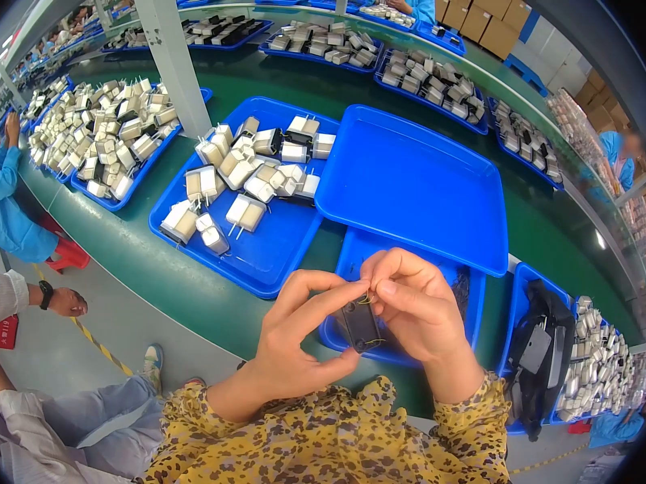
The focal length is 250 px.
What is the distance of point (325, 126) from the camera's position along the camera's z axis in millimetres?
411

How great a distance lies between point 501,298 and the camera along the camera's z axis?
0.37m

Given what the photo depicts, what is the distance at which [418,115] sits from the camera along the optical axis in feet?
1.93

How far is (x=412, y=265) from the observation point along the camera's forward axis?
0.20 meters

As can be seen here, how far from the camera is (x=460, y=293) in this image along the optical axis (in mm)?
358

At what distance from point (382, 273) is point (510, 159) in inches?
28.62

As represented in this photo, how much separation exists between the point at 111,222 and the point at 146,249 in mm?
114

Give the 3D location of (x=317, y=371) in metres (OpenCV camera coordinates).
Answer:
(-0.003, 0.105, 0.183)

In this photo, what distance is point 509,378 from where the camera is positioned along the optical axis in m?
0.29

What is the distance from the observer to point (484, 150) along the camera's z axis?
0.58 meters

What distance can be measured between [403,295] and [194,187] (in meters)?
0.31

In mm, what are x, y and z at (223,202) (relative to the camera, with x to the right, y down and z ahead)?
(-151, -61, 354)

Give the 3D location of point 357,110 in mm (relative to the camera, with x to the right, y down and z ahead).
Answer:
(64, -232, 392)

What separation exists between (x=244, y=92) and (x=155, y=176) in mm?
400

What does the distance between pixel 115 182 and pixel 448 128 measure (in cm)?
80.3

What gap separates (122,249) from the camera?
32.1 cm

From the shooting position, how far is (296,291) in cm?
19.1

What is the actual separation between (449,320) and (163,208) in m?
0.40
